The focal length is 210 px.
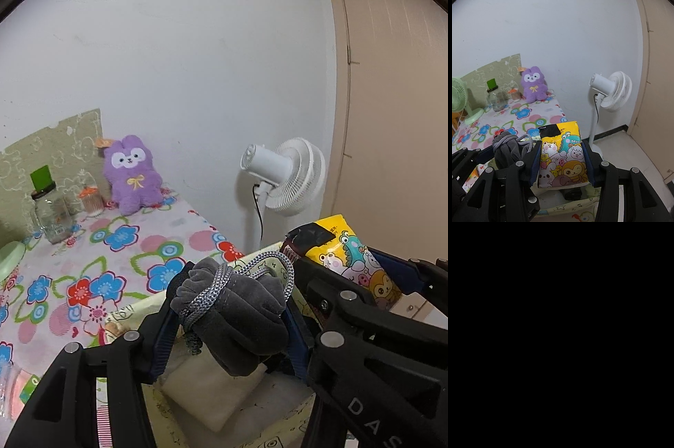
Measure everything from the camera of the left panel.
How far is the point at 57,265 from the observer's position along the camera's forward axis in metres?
0.345

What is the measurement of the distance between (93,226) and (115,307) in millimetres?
285

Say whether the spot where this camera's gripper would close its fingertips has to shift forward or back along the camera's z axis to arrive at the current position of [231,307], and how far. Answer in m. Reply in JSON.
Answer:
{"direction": "back", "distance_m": 0.039}

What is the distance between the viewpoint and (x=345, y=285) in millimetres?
79

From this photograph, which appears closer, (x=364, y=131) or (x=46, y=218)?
(x=46, y=218)

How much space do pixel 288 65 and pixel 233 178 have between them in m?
0.570

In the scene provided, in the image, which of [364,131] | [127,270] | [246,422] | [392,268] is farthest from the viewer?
[364,131]

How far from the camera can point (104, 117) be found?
0.475 m

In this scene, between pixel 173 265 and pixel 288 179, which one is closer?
pixel 173 265

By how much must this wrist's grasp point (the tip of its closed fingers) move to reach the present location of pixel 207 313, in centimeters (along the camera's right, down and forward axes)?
(-1.0, -0.7, -4.2)

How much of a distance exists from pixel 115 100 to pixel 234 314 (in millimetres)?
630

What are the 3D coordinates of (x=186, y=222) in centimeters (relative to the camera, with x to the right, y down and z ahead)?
(-8.1, -0.3, 45.3)

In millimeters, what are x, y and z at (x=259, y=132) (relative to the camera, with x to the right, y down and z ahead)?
(139, -367, 782)

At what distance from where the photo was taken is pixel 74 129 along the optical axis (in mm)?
438

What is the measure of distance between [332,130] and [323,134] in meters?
0.051

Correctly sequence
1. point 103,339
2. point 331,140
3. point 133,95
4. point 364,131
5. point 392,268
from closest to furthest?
1. point 392,268
2. point 103,339
3. point 133,95
4. point 364,131
5. point 331,140

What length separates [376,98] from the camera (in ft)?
2.127

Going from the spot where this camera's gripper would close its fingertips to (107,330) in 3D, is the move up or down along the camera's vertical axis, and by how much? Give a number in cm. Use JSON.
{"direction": "down", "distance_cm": 3.9}

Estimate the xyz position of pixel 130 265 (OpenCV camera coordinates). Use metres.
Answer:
(-0.165, 0.070, 0.345)

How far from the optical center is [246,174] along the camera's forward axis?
851 millimetres

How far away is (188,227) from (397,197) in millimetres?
930

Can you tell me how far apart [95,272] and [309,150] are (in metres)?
0.660

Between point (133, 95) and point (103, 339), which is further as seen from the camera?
point (133, 95)

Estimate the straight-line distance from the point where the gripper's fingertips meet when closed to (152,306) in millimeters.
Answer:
79

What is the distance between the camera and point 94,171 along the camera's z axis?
528mm

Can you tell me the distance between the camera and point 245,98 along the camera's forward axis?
680mm

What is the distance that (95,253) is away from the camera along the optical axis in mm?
376
